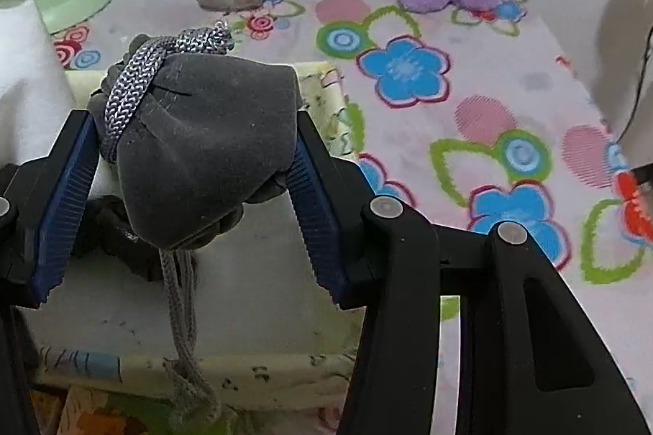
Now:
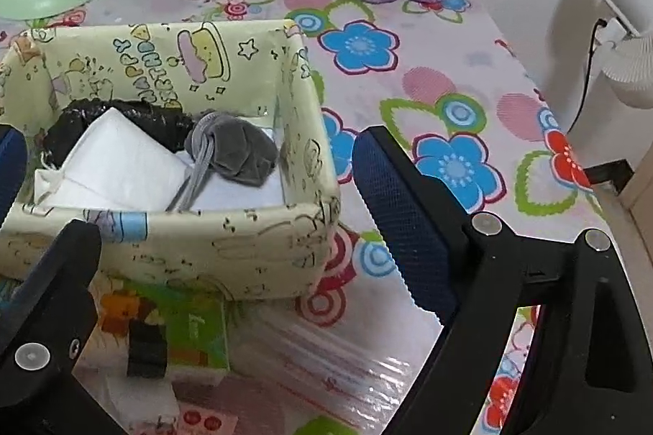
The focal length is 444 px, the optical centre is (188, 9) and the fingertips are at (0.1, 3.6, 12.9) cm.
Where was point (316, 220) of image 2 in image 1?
[348, 376]
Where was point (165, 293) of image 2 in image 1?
[159, 413]
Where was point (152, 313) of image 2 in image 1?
out of view
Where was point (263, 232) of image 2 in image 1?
[285, 387]
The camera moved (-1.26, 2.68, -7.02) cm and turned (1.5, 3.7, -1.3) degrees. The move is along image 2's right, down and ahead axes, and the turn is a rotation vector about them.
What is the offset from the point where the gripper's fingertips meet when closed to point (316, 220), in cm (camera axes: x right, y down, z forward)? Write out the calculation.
Same point in image 1: (348, 376)
Lens distortion: too large to triangulate
Estimated depth: about 16.3 cm
Right of the camera: about 5.3 cm
Down from the camera: about 8.7 cm
Offset = (right, down, depth) - fingertips = (5.3, 8.7, 16.3) - (0.1, 3.6, 12.9) = (5.2, 5.1, 3.4) cm
Would closing now pinch that exact spot? no
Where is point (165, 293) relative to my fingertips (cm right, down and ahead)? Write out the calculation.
Same point in image 1: (159, 413)
Lens distortion: too large to triangulate
Estimated depth: about 19.2 cm
Right of the camera: about -1.2 cm
Down from the camera: about 14.5 cm
Offset = (right, down, depth) - fingertips = (-1.2, 14.5, 19.2) - (0.1, 3.6, 12.9) = (-1.3, 10.9, 6.3) cm
Would closing now pinch that exact spot? no
